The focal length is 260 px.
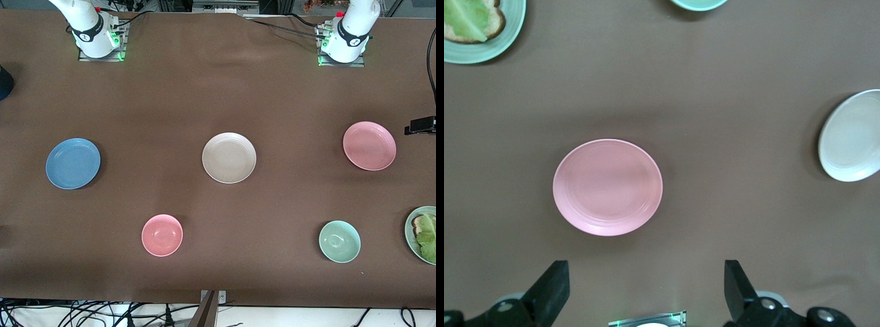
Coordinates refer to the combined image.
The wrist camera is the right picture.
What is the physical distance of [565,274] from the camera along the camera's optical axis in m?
0.14

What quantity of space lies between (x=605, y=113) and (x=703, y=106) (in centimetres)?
17.7

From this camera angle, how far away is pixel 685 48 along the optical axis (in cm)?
44.5

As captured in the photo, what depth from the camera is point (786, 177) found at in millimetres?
573

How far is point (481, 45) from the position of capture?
1.265ft

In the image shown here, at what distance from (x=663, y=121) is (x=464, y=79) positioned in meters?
0.32

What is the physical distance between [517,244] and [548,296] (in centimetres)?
47.3

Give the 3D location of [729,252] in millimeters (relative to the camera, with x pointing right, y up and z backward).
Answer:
(155, -203, -622)

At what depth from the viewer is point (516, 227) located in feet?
1.67

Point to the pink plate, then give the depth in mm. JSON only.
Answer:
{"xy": [607, 187], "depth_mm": 510}

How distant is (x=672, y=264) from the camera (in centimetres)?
60.6

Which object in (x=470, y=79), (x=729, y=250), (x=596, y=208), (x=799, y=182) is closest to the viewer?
(x=470, y=79)

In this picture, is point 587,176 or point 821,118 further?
point 821,118

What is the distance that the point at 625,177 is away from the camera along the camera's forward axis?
50.8cm

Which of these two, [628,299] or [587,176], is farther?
[628,299]

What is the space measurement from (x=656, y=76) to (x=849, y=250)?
0.67 metres

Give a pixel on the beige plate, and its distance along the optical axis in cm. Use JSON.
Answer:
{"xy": [851, 136], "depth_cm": 55.8}

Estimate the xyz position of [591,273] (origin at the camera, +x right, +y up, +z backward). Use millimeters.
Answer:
(-160, -235, -577)

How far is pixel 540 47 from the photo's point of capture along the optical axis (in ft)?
1.34
